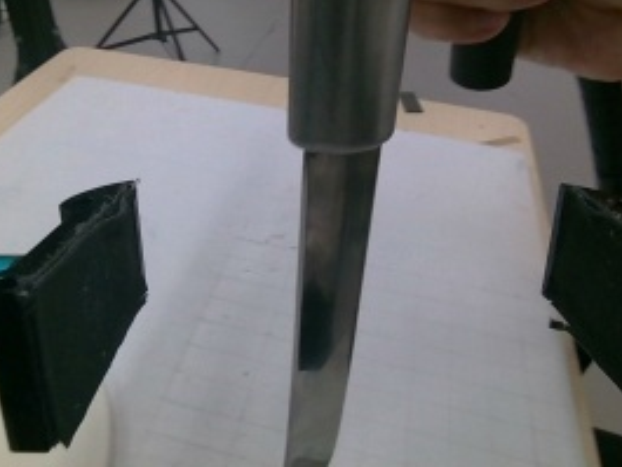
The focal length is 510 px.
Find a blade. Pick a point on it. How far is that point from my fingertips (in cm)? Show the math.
Where the fingertips would meet: pixel (337, 218), depth ≈ 11.4 cm
Blade: pixel (339, 174), depth ≈ 8.9 cm
Forward = object depth − fingertip depth = 8.9 − 11.4 = -2.5 cm
Right of the fingertips ≈ -0.2 cm
Down from the fingertips ≈ -0.9 cm
Straight-line distance = √(forward² + right² + down²) = √((-2.5)² + (-0.2)² + (-0.9)²) = 2.7 cm
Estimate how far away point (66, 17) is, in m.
2.258
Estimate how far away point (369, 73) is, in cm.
8.0
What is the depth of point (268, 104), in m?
0.589
